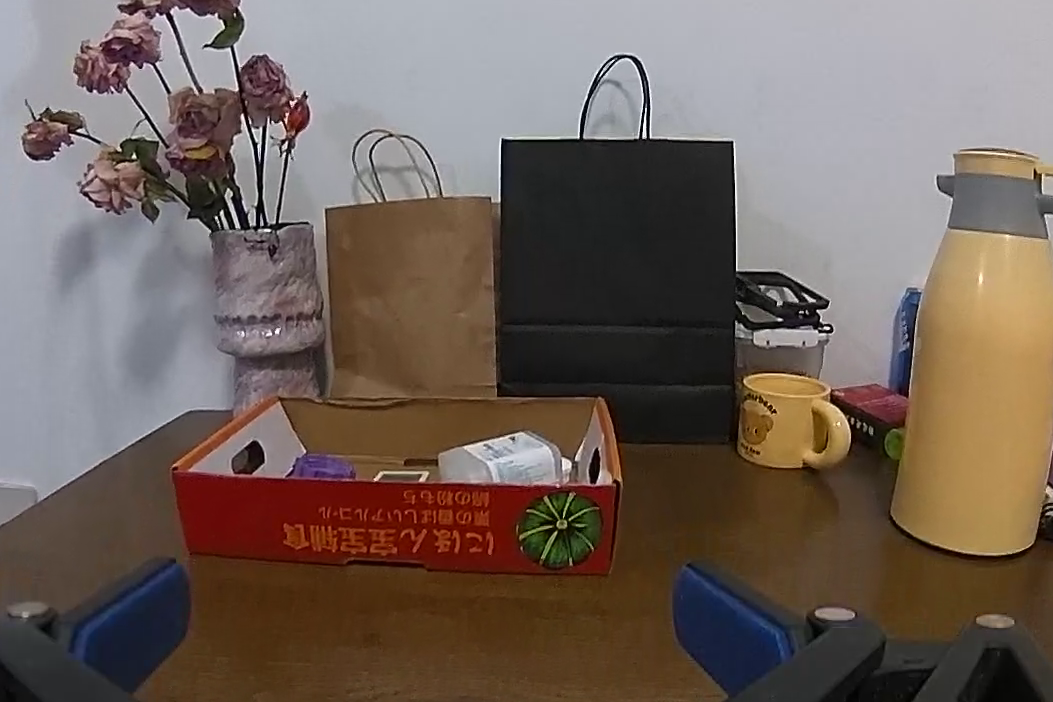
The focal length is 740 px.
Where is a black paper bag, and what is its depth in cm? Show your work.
Position in the image: (618, 234)
Endpoints: (500, 246), (735, 249)
Span in pixels = √((735 - 500)² + (249 - 246)²) = 235 px
Real span ≈ 25.2 cm
Distance from the camera = focal length · real span / span in pixels = 740 · 25.2 / 235 = 79.4 cm
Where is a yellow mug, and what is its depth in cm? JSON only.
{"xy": [784, 410], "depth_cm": 67.4}
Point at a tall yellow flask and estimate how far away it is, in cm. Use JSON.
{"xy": [995, 347], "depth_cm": 43.2}
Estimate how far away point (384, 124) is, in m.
0.876
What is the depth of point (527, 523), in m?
0.503
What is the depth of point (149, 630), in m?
0.111
